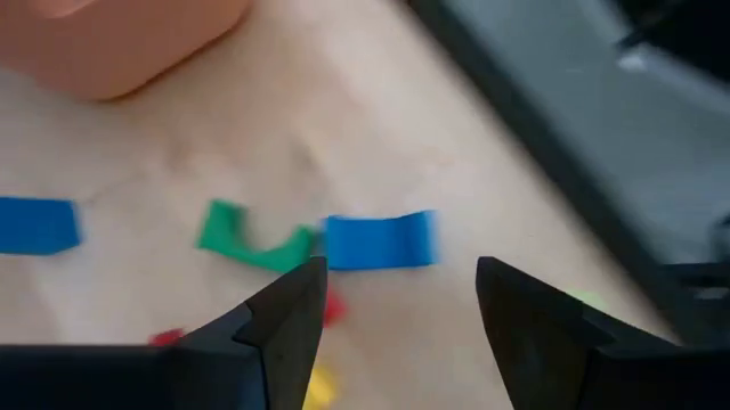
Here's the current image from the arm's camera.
Which is farther out, the spot at pixel column 545, row 359 or the spot at pixel column 201, row 42? Format: JSON

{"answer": "spot at pixel column 201, row 42"}

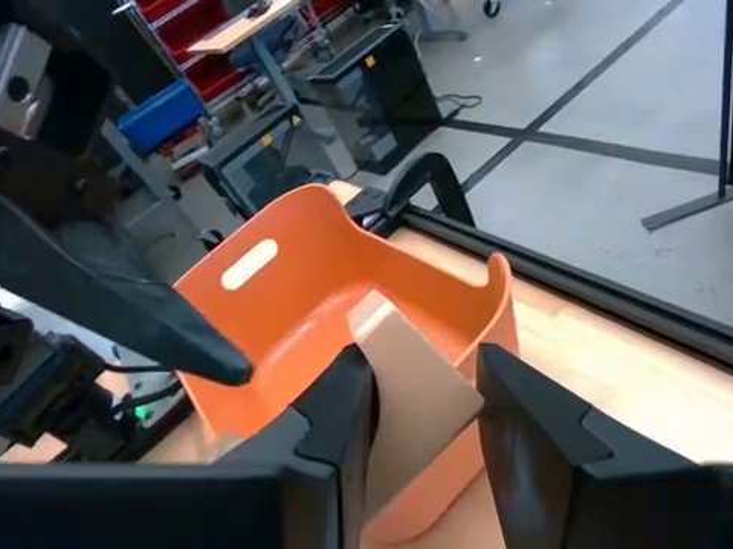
Which is farther out, the spot at pixel column 626, row 99 or the spot at pixel column 312, row 424? Format: JSON

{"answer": "spot at pixel column 626, row 99"}

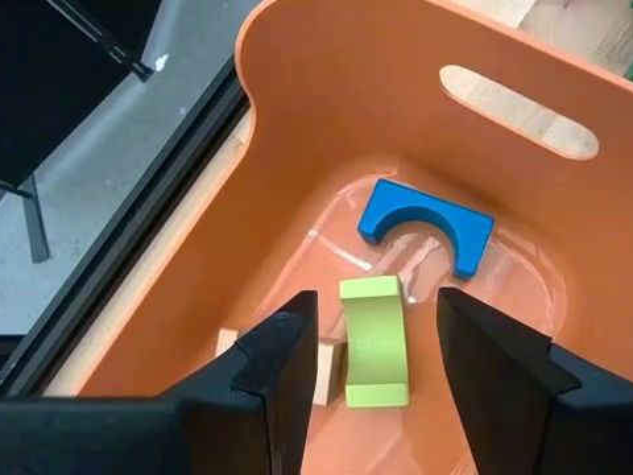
Which is farther out, the spot at pixel column 136, row 301 or the spot at pixel column 301, row 260? Format: JSON

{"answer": "spot at pixel column 301, row 260"}

